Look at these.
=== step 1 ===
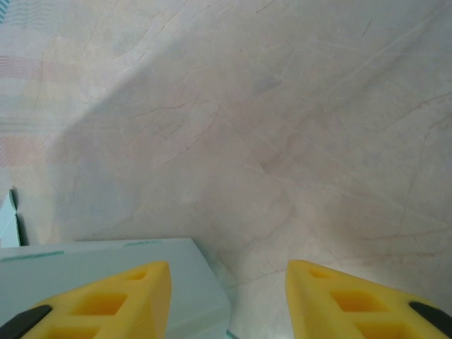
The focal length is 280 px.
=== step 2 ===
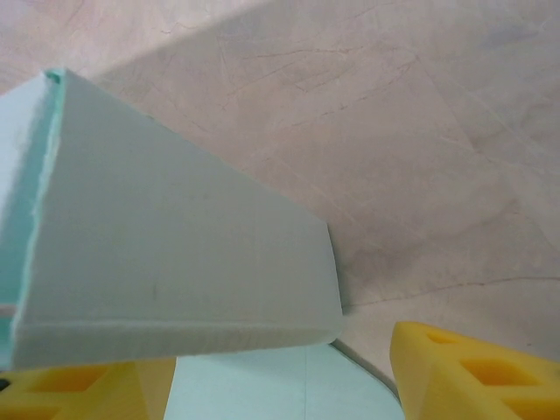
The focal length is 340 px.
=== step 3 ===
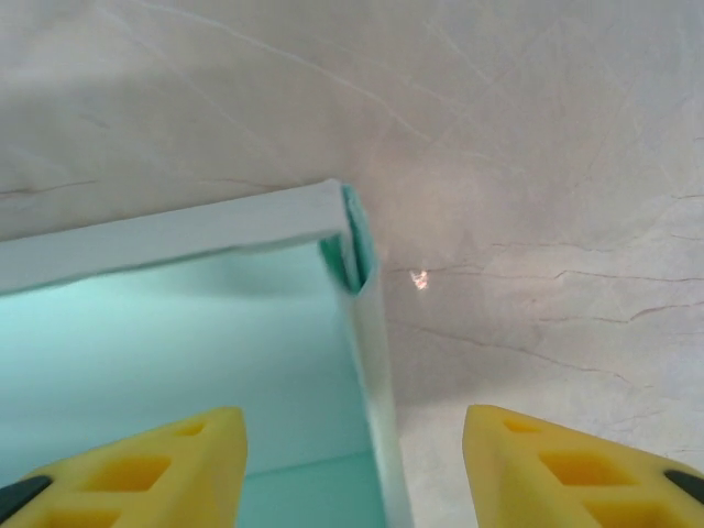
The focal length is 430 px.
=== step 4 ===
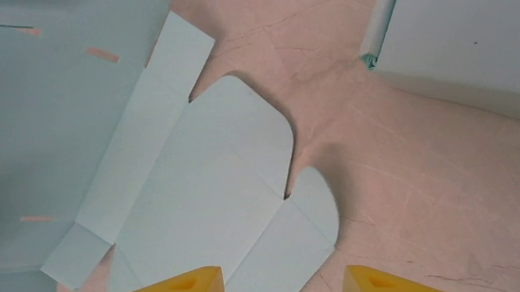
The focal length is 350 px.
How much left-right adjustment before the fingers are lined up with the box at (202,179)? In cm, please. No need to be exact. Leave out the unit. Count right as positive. -5
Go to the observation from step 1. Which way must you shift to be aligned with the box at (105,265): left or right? left
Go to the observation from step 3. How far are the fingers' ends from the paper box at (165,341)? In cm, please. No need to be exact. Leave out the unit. 6
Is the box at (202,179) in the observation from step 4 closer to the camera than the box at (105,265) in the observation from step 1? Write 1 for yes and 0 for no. 0
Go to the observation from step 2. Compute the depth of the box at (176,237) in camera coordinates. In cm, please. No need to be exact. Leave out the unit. 7
